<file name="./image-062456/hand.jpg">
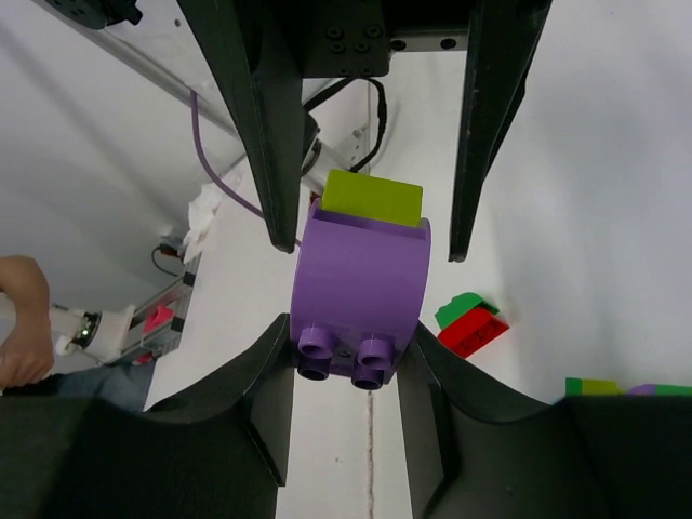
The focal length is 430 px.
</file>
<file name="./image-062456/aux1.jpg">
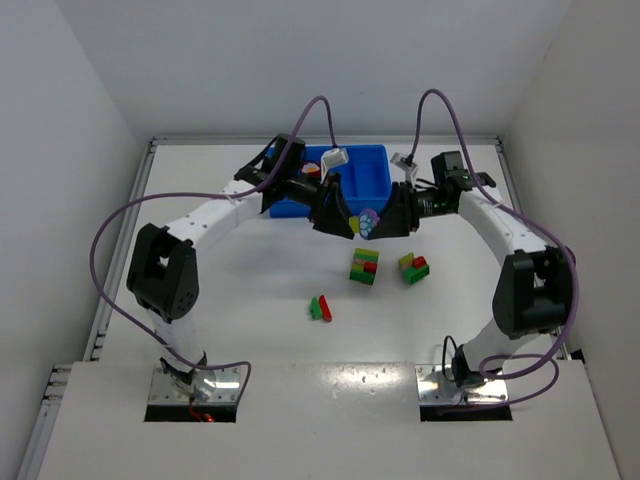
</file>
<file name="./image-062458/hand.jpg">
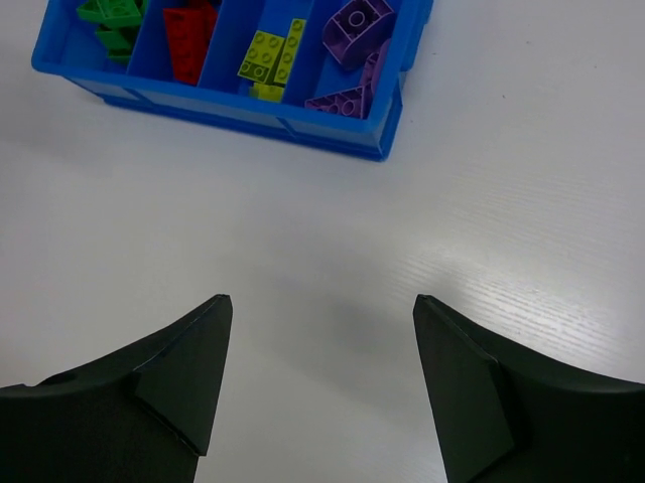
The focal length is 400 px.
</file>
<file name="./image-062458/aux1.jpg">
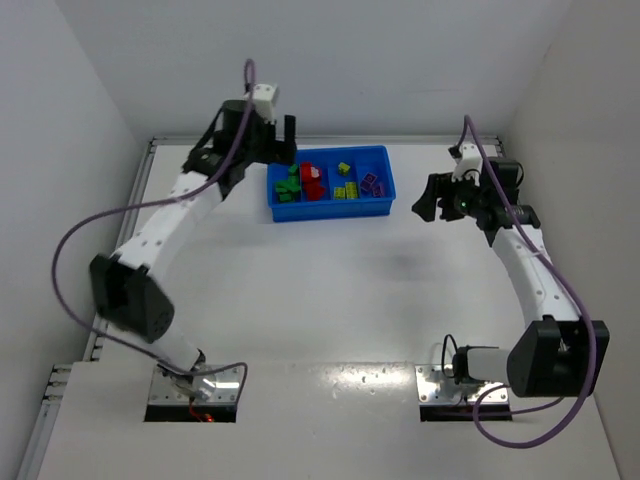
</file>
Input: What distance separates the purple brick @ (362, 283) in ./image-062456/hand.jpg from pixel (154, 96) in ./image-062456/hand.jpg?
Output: 103.9 cm.
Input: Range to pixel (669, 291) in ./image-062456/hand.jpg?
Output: 29.5 cm.
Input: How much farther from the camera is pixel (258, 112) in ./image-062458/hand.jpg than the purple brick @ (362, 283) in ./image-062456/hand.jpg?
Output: 19.9 cm.
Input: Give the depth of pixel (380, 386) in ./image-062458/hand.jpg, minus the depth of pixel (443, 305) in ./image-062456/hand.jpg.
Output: -9.4 cm.
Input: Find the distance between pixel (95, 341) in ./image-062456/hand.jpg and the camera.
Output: 100.3 cm.
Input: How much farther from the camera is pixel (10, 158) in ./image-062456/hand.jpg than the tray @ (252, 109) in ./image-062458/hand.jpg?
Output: 81.6 cm.
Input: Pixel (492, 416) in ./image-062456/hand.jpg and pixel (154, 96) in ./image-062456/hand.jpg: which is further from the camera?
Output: Pixel (154, 96) in ./image-062456/hand.jpg.
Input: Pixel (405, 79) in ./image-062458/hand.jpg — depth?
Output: 35.5 cm.
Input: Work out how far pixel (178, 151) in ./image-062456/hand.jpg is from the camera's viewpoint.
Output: 109.4 cm.
